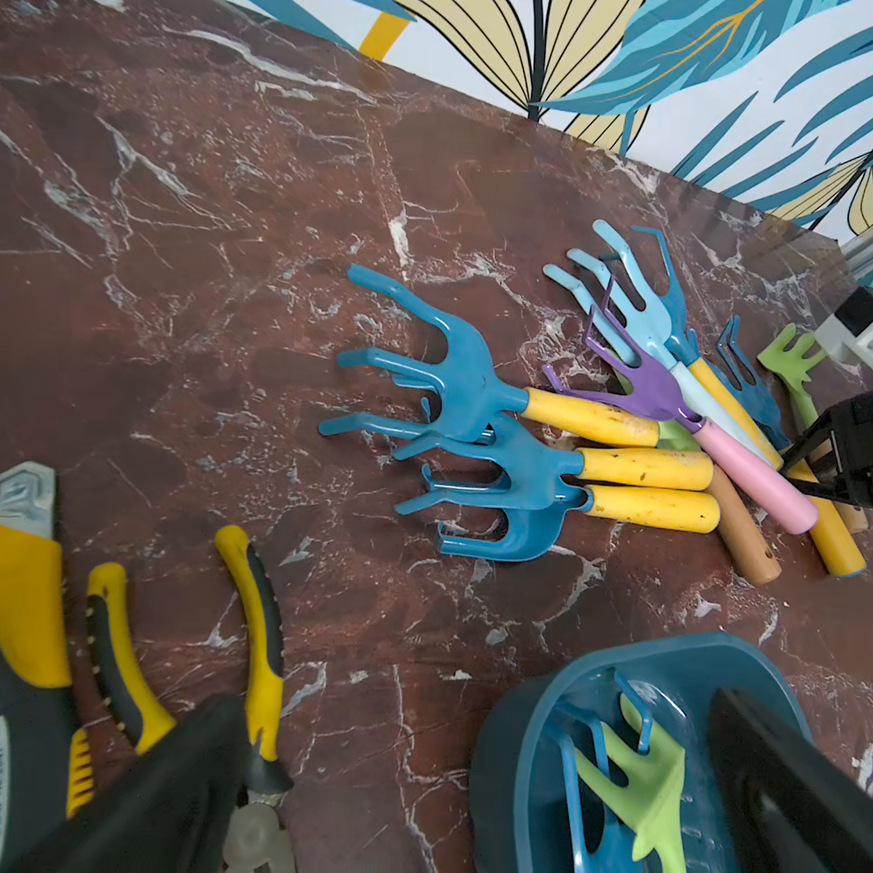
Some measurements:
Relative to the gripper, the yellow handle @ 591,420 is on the right.
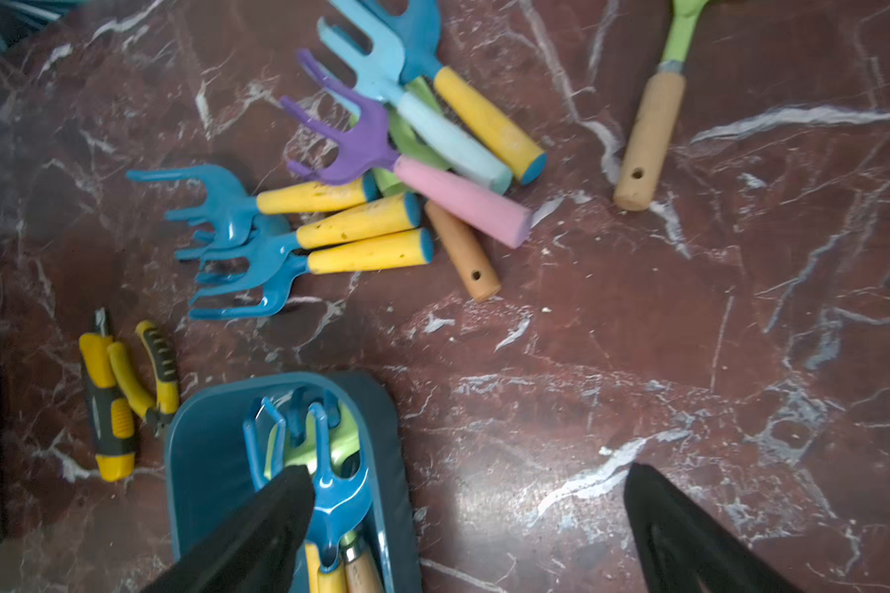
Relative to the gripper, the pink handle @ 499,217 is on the right.
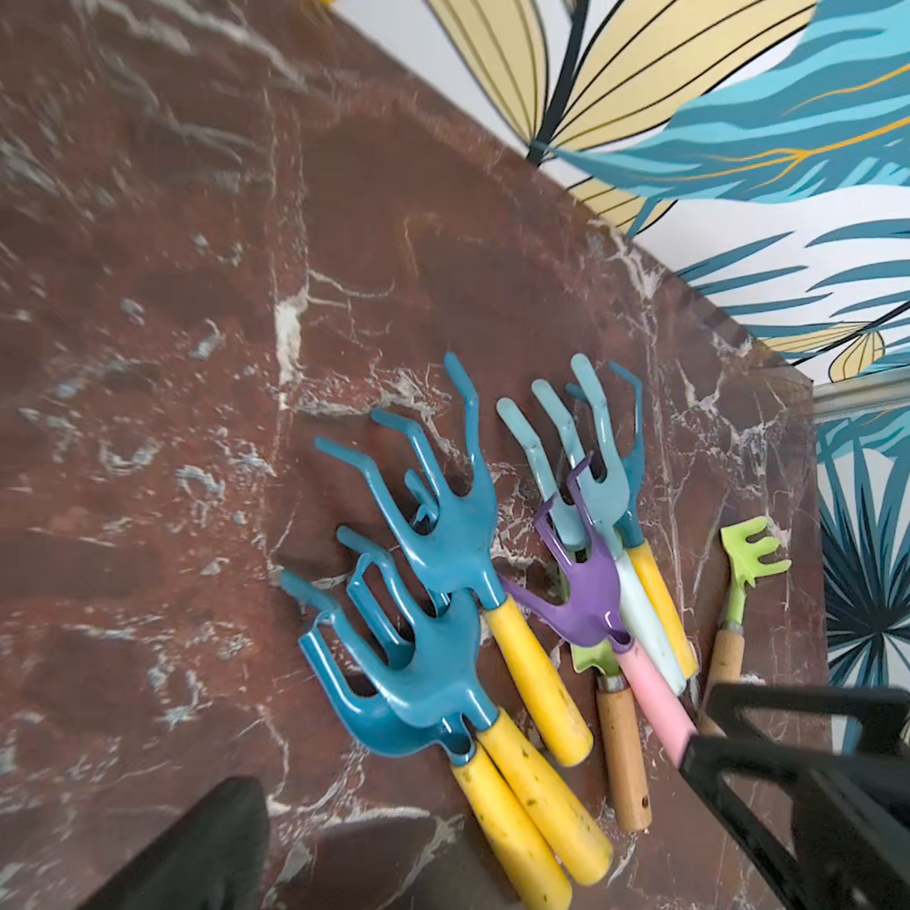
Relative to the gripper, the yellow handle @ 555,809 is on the right.
